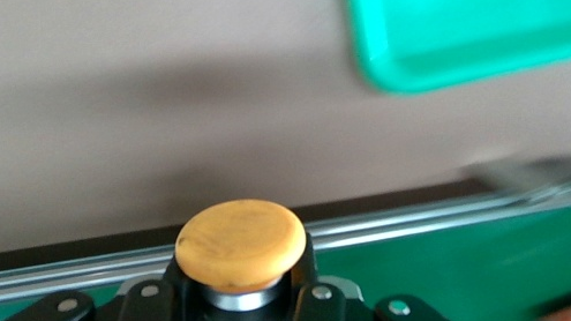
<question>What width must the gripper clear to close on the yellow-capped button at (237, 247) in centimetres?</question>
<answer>3.8 centimeters</answer>
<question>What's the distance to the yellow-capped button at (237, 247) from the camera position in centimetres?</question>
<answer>12.5 centimeters</answer>
